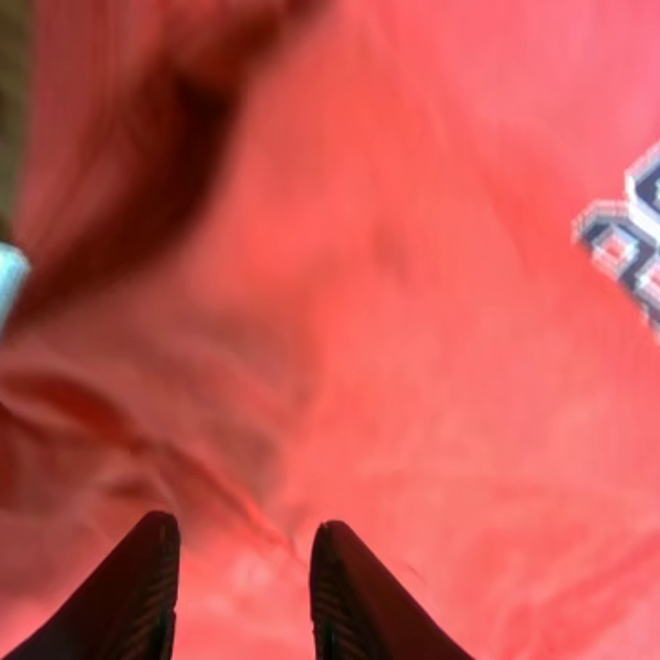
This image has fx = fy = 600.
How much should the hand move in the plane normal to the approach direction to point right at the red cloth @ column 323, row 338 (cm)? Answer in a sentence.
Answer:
Lining up the fingers on the red cloth @ column 323, row 338 means moving them 1.9 centimeters right and 0.5 centimeters up.
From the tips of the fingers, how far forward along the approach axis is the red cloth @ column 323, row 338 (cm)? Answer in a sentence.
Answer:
The axial distance from the jaws to the red cloth @ column 323, row 338 is 6.2 centimeters.
